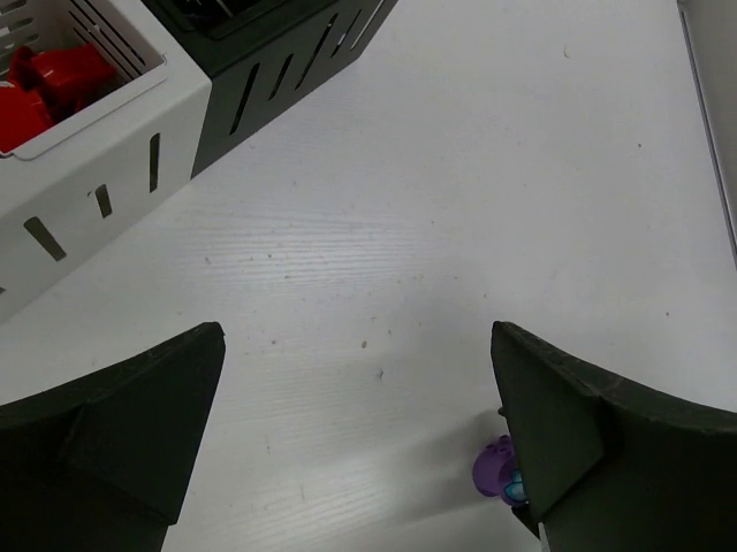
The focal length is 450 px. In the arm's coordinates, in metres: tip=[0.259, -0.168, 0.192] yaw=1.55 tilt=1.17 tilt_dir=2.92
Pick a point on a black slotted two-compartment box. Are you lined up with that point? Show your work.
Black slotted two-compartment box: pixel (265, 52)
Going straight down, the gripper lands at: (249, 361)
Gap right in the image ≈ -0.024 m (as if seen from straight overhead; perspective puts the point's pixel right of the landing spot)
Gap up in the image ≈ 0.145 m
Image right, in the arm's axes = (cos(yaw), sin(yaw)) = (cos(1.55), sin(1.55)) = (0.021, 1.000)
Image up, in the arm's axes = (-sin(yaw), cos(yaw)) = (-1.000, 0.021)
Move = gap right × image right + gap up × image up = -0.024 × (0.021, 1.000) + 0.145 × (-1.000, 0.021) = (-0.146, -0.021) m
Goal = tip + move = (0.259, -0.168) + (-0.146, -0.021) = (0.113, -0.189) m
Distance to move = √((-0.146)² + (-0.021)²) = 0.148 m
Lined up (within 0.02 m)? 0.148 ≥ 0.02, so no
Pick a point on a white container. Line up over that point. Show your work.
White container: pixel (88, 177)
Going straight down, the gripper lands at: (249, 361)
Gap right in the image ≈ -0.091 m
Gap up in the image ≈ 0.066 m
Image right, in the arm's axes = (cos(yaw), sin(yaw)) = (cos(1.55), sin(1.55)) = (0.021, 1.000)
Image up, in the arm's axes = (-sin(yaw), cos(yaw)) = (-1.000, 0.021)
Move = gap right × image right + gap up × image up = -0.091 × (0.021, 1.000) + 0.066 × (-1.000, 0.021) = (-0.068, -0.090) m
Goal = tip + move = (0.259, -0.168) + (-0.068, -0.090) = (0.191, -0.258) m
Distance to move = √((-0.068)² + (-0.090)²) = 0.113 m
Already lined up (within 0.02 m)? 0.113 ≥ 0.02, so no
